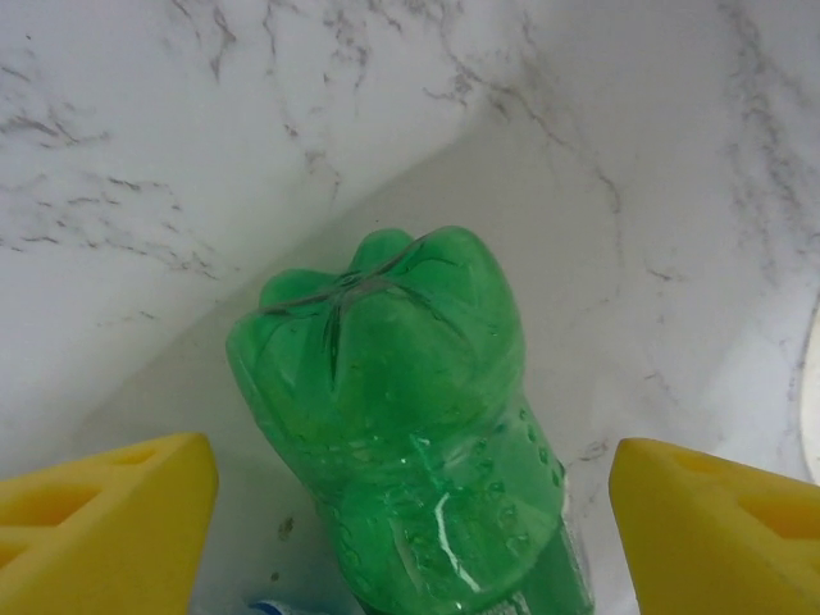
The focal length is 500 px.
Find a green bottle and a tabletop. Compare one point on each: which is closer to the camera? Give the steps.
Green bottle: at (391, 385), depth ≈ 9.0 cm
Tabletop: at (180, 115), depth ≈ 11.5 cm
Comparison: 9.0 < 11.5
Answer: green bottle
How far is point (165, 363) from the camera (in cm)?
12.5
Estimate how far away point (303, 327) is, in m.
0.094
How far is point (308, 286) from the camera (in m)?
0.123
